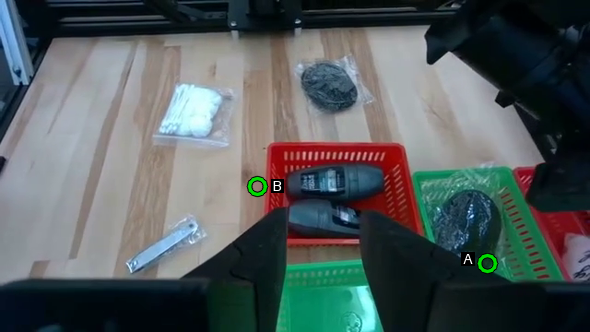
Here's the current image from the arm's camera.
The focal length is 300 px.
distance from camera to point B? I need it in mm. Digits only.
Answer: 369
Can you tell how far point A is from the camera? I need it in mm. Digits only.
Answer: 316
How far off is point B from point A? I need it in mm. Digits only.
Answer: 268
